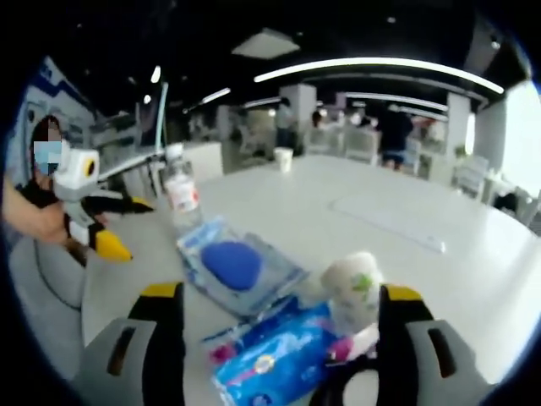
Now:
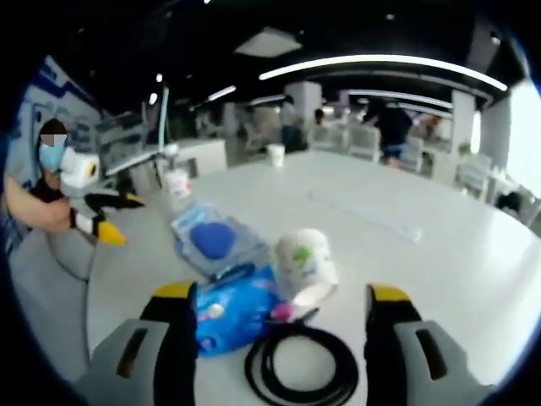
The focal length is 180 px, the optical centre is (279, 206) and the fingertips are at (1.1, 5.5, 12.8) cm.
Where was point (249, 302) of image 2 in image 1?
[303, 346]
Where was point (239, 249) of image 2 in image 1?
[269, 276]
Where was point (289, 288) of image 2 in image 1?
[350, 323]
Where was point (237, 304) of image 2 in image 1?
[288, 352]
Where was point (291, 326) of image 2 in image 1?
[354, 364]
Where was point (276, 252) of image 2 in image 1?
[323, 281]
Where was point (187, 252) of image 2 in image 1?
[201, 282]
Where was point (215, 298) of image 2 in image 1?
[262, 351]
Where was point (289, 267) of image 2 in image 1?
[348, 300]
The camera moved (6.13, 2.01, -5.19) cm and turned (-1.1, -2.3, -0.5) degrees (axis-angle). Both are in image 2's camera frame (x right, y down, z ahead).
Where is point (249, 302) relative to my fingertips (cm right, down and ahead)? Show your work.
Same point in image 1: (303, 346)
Lens distortion: too large to triangulate
Depth ≈ 18.7 cm
Right of the camera ≈ -3.4 cm
Down from the camera ≈ 11.2 cm
Offset = (right, down, depth) - fingertips = (-3.4, 11.2, 18.7) - (1.1, 5.5, 12.8) = (-4.5, 5.7, 5.9) cm
Is that point where the fingertips would close? no
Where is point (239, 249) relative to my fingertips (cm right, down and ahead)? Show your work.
Same point in image 1: (269, 276)
Lens distortion: small
With the camera's turn undone = (269, 276) rotated by (1.1, 2.3, 0.5) degrees = (276, 272)
Disparity in x = 276 - 239 = 37 px
Pixels from centre = 276 - 279 = -3 px
Depth = (focal length * move right - pixels from centre * move ahead) / disparity = (180 * 6.13 - (-3) * (-5.19)) / 37 = (1103.4 - 15.57) / 37 = 1087.83 / 37 = 29.4 cm
Right of the camera ≈ -6.6 cm
Down from the camera ≈ 7.2 cm
Offset = (right, down, depth) - fingertips = (-6.6, 7.2, 29.4) - (1.1, 5.5, 12.8) = (-7.7, 1.7, 16.6) cm
Is that point where the fingertips would close? no
